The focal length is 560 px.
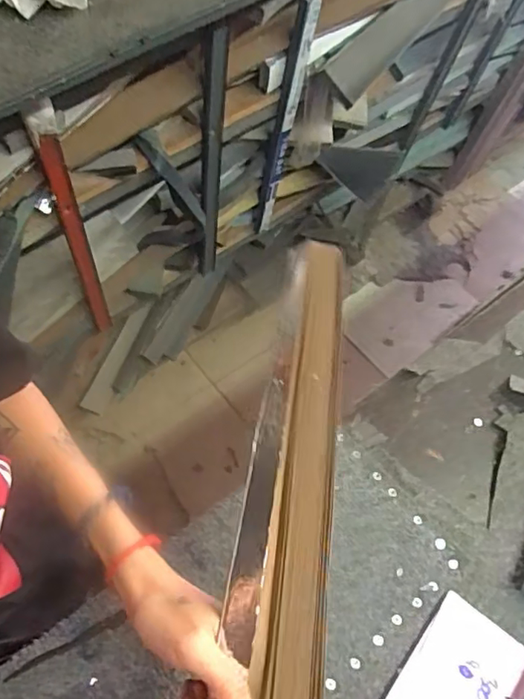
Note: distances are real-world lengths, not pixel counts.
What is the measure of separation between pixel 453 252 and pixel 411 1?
3.334 ft

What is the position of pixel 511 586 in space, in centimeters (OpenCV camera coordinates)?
(19.0, 18.6, 45.6)

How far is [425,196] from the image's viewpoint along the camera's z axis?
1.793 meters

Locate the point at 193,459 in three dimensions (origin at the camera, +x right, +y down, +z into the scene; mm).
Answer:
(-185, 292, 1442)

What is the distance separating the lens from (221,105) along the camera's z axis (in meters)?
0.819

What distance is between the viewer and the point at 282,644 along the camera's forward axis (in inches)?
11.52

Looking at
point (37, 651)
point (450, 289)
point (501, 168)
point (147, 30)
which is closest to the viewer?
point (37, 651)

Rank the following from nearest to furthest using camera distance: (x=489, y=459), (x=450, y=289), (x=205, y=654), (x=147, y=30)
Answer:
(x=205, y=654) → (x=489, y=459) → (x=147, y=30) → (x=450, y=289)

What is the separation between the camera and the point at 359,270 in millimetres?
1785

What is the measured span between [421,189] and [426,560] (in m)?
1.489

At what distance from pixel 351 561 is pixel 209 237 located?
74.2cm

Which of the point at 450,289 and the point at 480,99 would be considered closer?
the point at 480,99

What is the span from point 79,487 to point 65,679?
0.480 ft

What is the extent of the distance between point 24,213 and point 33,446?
457mm

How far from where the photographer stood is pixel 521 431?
1.702ft

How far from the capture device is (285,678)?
0.283 m

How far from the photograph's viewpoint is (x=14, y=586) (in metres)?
0.402

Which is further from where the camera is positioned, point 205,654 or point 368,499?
point 368,499

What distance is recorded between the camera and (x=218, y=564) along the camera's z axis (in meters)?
0.431

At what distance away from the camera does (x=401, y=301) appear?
1742 millimetres

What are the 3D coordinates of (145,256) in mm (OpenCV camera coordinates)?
(-220, -169, 1023)

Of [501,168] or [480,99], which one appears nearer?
[480,99]

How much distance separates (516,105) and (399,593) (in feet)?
5.050
